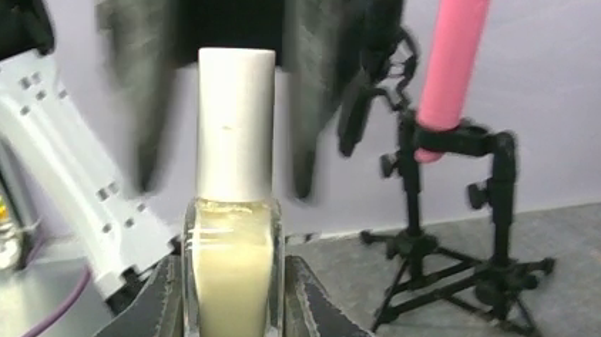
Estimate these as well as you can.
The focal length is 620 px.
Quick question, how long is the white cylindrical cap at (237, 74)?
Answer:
3 cm.
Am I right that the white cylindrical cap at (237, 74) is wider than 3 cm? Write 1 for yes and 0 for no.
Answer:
0
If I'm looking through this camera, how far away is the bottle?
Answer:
12 cm.
